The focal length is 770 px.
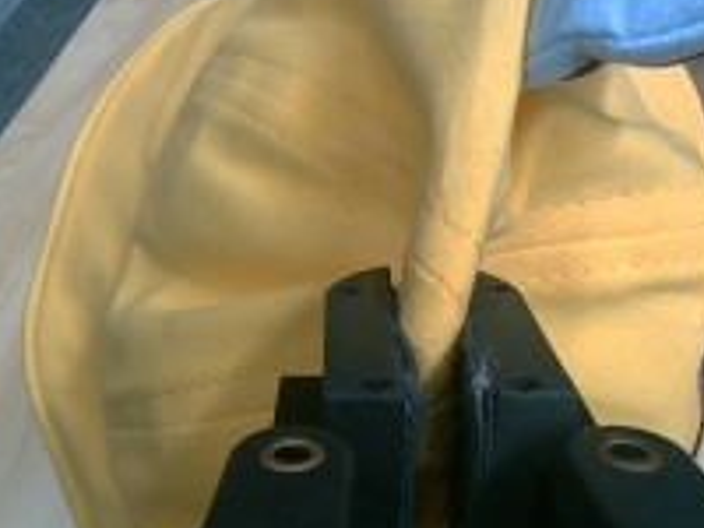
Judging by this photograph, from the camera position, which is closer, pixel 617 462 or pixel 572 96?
pixel 617 462

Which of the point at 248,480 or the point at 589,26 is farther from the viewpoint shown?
the point at 589,26

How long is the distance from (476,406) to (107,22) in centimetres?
54.2

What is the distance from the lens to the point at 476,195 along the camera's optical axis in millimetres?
98

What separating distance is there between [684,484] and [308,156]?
100mm

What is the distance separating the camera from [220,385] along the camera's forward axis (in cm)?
13.9

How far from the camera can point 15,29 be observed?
52.71 inches

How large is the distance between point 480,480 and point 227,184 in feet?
0.319

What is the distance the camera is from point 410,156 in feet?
0.440

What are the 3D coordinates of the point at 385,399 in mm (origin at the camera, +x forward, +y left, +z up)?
(80, -4, -14)

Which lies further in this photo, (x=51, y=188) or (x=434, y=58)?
(x=51, y=188)

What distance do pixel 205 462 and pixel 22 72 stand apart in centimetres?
132.5

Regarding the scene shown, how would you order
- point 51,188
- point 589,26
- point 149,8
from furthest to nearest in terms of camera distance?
1. point 149,8
2. point 51,188
3. point 589,26

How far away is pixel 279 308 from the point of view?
0.138m

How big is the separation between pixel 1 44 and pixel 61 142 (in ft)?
3.148

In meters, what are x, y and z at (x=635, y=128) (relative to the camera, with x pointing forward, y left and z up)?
(0.141, -0.051, 0.024)

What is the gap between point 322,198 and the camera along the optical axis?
0.149 metres

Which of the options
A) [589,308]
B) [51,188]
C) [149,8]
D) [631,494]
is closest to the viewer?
[631,494]

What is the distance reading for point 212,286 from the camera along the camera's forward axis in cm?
16.2

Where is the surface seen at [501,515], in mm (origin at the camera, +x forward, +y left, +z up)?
(81, -16, -27)

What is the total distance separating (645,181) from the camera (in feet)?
0.448

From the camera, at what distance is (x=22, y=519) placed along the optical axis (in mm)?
408
